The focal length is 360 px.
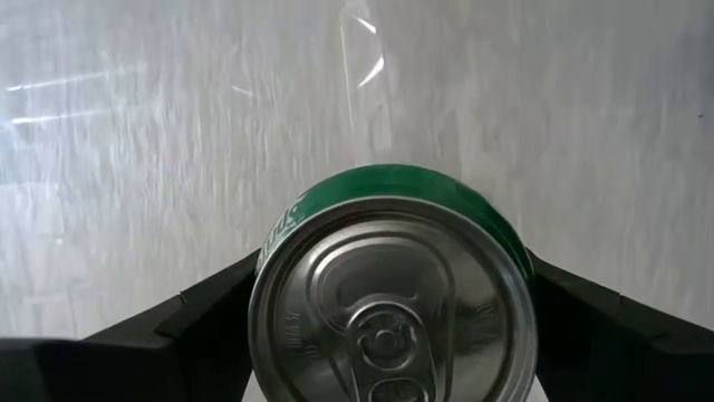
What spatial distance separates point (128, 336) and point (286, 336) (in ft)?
0.100

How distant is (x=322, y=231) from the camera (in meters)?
0.075

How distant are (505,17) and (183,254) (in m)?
0.226

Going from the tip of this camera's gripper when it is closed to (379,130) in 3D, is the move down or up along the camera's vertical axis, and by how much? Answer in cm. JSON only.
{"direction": "up", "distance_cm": 6.0}

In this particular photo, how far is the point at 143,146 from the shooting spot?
0.706 ft

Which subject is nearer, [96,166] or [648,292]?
[648,292]

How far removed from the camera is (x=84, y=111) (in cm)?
21.7

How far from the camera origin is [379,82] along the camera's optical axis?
0.198 metres

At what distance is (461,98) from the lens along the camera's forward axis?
0.638 ft

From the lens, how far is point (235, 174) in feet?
0.692

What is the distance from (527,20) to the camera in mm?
187

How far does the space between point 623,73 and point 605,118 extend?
2.4cm

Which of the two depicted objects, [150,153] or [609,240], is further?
[150,153]

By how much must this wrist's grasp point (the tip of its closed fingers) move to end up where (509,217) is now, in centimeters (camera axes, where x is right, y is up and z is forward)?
(7.2, 1.2, 8.8)

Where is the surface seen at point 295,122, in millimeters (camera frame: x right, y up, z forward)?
(-37, 47, 205)

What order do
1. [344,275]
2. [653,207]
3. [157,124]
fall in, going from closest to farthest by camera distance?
[344,275]
[653,207]
[157,124]

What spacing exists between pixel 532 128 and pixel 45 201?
0.295 metres

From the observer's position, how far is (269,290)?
0.077 m

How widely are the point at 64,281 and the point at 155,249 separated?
0.223ft

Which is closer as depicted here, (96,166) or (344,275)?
(344,275)

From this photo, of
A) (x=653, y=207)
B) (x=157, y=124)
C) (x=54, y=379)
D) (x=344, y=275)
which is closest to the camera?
(x=54, y=379)

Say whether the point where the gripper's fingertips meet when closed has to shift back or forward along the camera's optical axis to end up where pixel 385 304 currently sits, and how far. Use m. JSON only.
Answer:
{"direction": "back", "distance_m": 0.036}

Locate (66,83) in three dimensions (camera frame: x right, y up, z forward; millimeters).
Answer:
(-178, 74, 217)

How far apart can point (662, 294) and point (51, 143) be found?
1.197 feet

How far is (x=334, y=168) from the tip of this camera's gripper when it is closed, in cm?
10.6

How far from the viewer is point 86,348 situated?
42 millimetres

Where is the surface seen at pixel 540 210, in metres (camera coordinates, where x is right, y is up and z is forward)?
(0.098, -0.003, 0.195)
